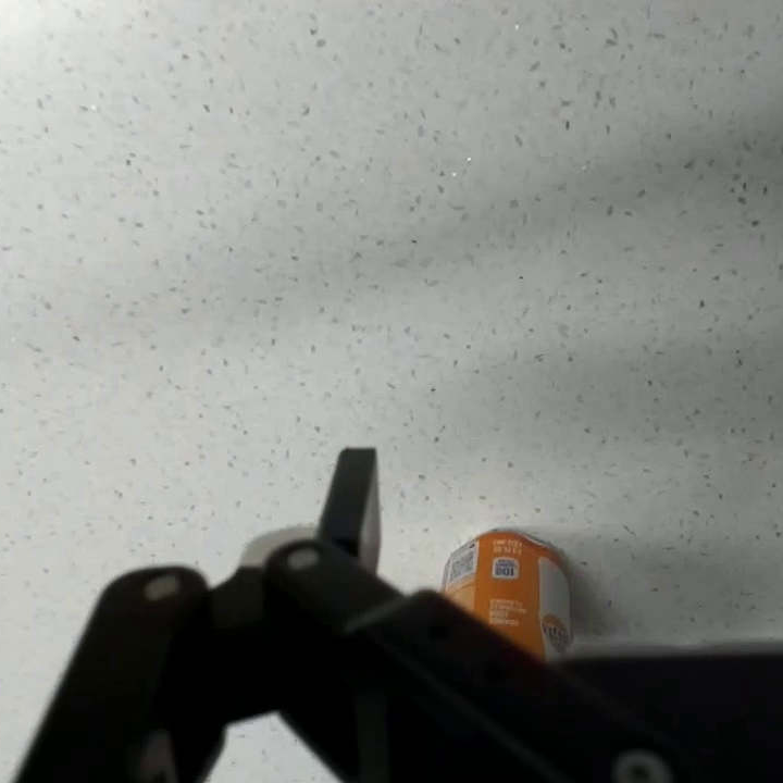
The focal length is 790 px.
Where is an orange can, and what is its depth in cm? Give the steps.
Location: (506, 572)
Edge pixels: (462, 547), (570, 620)
Apparent size = √((570 - 462)² + (620 - 547)²) = 130 px
True size ≈ 5.5 cm
Depth = focal length · true size / apparent size = 790 · 5.5 / 130 = 33.4 cm
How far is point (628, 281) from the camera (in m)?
0.300
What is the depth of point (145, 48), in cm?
28.1
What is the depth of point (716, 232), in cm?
28.9
